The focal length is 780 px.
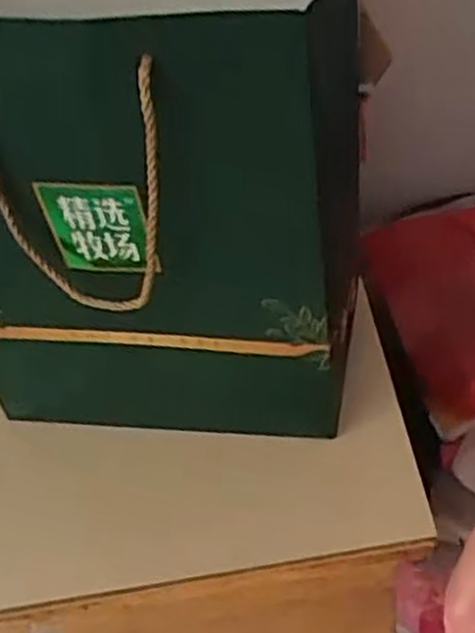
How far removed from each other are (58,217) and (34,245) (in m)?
0.027

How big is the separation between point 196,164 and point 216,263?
7.2cm

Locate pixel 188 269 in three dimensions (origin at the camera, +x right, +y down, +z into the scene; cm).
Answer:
(-3.2, -2.9, 54.8)

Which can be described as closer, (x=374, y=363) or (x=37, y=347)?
(x=37, y=347)

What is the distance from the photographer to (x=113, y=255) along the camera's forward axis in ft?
1.779

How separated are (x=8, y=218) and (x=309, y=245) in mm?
193

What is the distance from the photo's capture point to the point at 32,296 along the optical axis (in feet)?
1.935

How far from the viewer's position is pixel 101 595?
560mm

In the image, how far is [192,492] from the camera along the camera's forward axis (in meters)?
0.608

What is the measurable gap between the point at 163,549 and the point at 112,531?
0.160 ft

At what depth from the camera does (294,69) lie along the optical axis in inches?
17.16

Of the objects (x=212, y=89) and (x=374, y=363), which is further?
(x=374, y=363)

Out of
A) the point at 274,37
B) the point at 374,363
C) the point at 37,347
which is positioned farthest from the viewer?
the point at 374,363

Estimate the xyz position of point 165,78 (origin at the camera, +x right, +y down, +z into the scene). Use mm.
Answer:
(-37, -124, 454)

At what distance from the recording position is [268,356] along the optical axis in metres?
0.574

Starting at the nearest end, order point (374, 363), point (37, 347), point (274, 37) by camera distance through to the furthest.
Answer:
point (274, 37), point (37, 347), point (374, 363)

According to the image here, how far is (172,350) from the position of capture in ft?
1.953

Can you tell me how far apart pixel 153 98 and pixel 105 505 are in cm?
32.2

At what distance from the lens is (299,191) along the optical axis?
494 mm

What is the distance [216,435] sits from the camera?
2.091 feet

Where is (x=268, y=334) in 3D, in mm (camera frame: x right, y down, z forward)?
(22, 14, 561)

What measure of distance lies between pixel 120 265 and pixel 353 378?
285 mm
